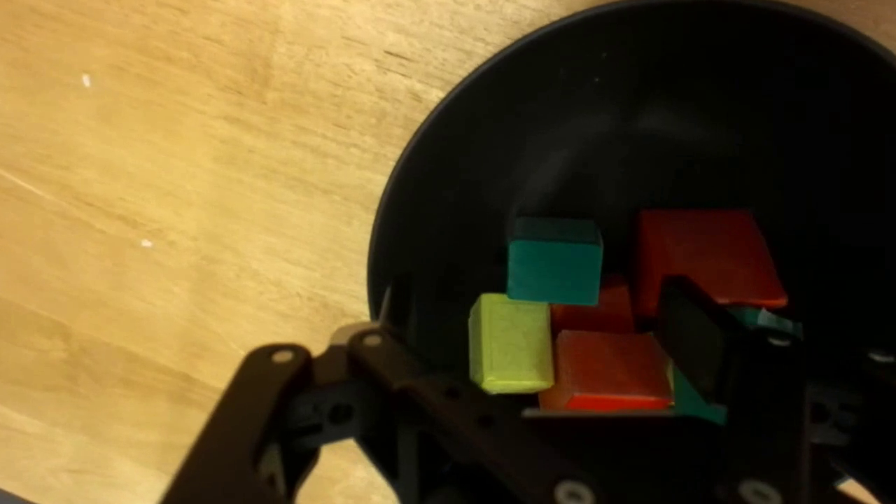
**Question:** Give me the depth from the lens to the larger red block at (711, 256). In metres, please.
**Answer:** Approx. 0.178 metres

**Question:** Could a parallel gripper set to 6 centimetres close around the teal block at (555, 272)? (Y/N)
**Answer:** Y

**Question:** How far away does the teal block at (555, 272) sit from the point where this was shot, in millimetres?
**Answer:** Approx. 189 millimetres

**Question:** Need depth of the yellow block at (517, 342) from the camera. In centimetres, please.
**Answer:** Approx. 19.0 centimetres

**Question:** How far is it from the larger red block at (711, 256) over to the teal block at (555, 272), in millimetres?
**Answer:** Approx. 53 millimetres

